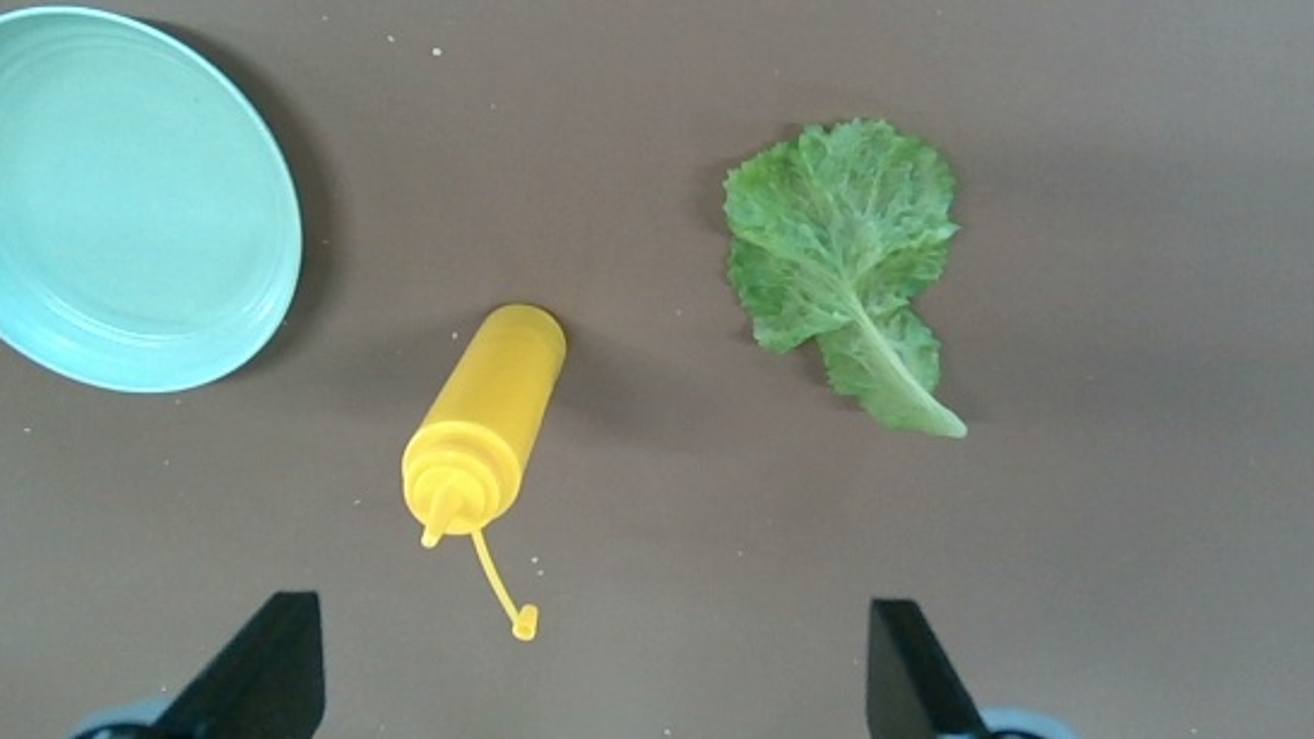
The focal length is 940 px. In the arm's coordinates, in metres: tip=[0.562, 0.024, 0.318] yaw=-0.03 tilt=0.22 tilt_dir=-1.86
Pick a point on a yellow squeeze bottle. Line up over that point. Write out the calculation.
Yellow squeeze bottle: at (487, 424)
Going straight down, the gripper lands at: (672, 193)
Gap right in the image ≈ -0.070 m
Gap up in the image ≈ -0.064 m
Image right, in the arm's axes = (cos(yaw), sin(yaw)) = (cos(-0.03), sin(-0.03)) = (1.000, -0.030)
Image up, in the arm's axes = (-sin(yaw), cos(yaw)) = (0.030, 1.000)
Move = gap right × image right + gap up × image up = -0.070 × (1.000, -0.030) + (-0.064) × (0.030, 1.000) = (-0.072, -0.062) m
Goal = tip + move = (0.562, 0.024) + (-0.072, -0.062) = (0.490, -0.038) m
Length of the move = √((-0.072)² + (-0.062)²) = 0.095 m
Already lined up (within 0.02 m)? 0.095 ≥ 0.02, so no
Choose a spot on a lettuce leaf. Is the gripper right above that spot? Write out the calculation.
Lettuce leaf: at (845, 261)
Going straight down, the gripper lands at: (672, 193)
Gap right in the image ≈ 0.085 m
Gap up in the image ≈ -0.028 m
Image right, in the arm's axes = (cos(yaw), sin(yaw)) = (cos(-0.03), sin(-0.03)) = (1.000, -0.030)
Image up, in the arm's axes = (-sin(yaw), cos(yaw)) = (0.030, 1.000)
Move = gap right × image right + gap up × image up = 0.085 × (1.000, -0.030) + (-0.028) × (0.030, 1.000) = (0.084, -0.031) m
Goal = tip + move = (0.562, 0.024) + (0.084, -0.031) = (0.646, -0.007) m
Length of the move = √(0.084² + (-0.031)²) = 0.090 m
Lined up (within 0.02 m)? 0.090 ≥ 0.02, so no
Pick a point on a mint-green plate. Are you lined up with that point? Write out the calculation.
Mint-green plate: at (102, 198)
Going straight down, the gripper lands at: (672, 193)
Gap right in the image ≈ -0.296 m
Gap up in the image ≈ -0.001 m
Image right, in the arm's axes = (cos(yaw), sin(yaw)) = (cos(-0.03), sin(-0.03)) = (1.000, -0.030)
Image up, in the arm's axes = (-sin(yaw), cos(yaw)) = (0.030, 1.000)
Move = gap right × image right + gap up × image up = -0.296 × (1.000, -0.030) + (-0.001) × (0.030, 1.000) = (-0.296, 0.008) m
Goal = tip + move = (0.562, 0.024) + (-0.296, 0.008) = (0.266, 0.032) m
Length of the move = √((-0.296)² + 0.008²) = 0.296 m
Lined up (within 0.02 m)? 0.296 ≥ 0.02, so no
